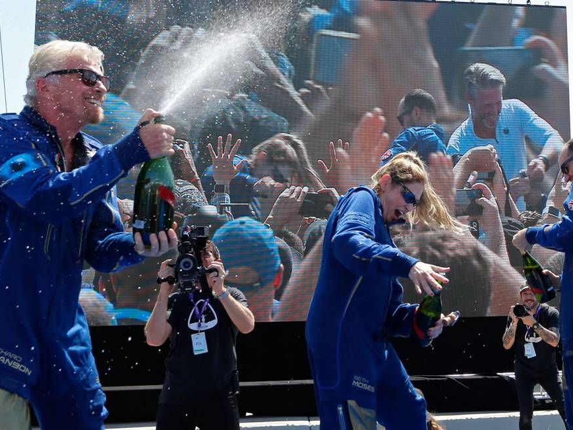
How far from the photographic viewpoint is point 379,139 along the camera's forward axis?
8702mm

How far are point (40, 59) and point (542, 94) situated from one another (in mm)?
8817

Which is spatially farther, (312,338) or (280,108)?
(280,108)

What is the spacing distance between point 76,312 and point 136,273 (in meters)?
6.42

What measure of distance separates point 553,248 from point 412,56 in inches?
249

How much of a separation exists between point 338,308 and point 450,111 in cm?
731

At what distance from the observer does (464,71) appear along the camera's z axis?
29.6 ft

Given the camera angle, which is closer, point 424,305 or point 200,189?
point 424,305

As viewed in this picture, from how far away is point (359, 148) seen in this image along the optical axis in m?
8.65

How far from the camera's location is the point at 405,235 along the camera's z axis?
8602 millimetres

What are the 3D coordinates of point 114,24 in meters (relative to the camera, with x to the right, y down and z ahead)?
(-2.50, -2.77, 8.47)

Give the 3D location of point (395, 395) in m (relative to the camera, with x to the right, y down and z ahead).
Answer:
(0.44, 0.73, 2.38)

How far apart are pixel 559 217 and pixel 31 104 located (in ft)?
27.6

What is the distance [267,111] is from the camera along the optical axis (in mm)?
8472

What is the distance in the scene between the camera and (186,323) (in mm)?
3502

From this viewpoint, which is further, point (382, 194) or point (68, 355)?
point (382, 194)

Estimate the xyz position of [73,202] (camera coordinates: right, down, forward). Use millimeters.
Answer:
(-544, -31, 1485)

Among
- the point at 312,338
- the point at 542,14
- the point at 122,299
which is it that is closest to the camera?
the point at 312,338

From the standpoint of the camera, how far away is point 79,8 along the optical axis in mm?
8396

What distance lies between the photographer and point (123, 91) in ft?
27.5

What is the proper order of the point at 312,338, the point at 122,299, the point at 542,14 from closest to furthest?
1. the point at 312,338
2. the point at 122,299
3. the point at 542,14

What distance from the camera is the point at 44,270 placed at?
1.60m

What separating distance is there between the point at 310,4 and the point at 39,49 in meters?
7.62
